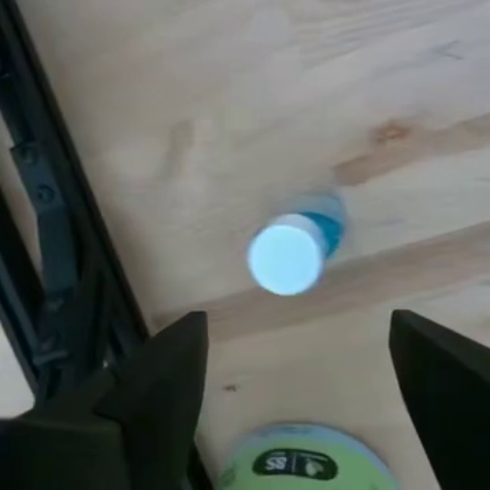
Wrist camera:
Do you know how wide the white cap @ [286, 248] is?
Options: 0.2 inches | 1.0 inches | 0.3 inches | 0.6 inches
1.0 inches
